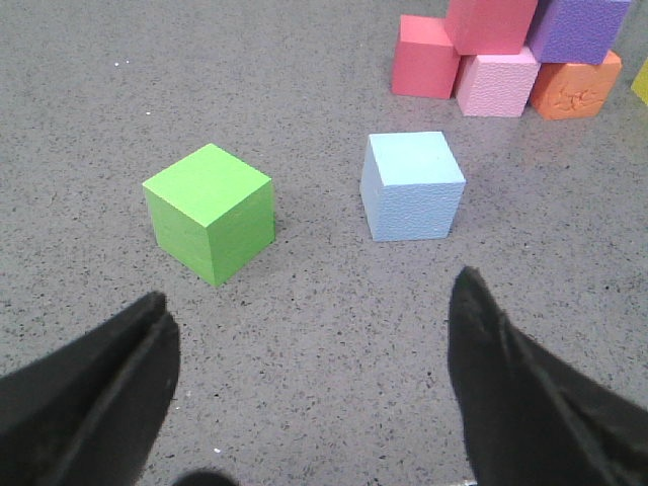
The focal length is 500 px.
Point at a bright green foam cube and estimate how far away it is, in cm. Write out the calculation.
Location: (210, 203)
Edge pixels: (174, 164), (253, 257)
Size in the image = √((253 − 174)² + (257 − 164)²) = 122 px
Actual size ≈ 8.4 cm
Depth = focal length × actual size ÷ size in the image = 500 × 8.4 ÷ 122 = 34.4 cm
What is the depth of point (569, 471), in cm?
7.1
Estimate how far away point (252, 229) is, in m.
0.34
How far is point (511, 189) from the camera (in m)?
0.43
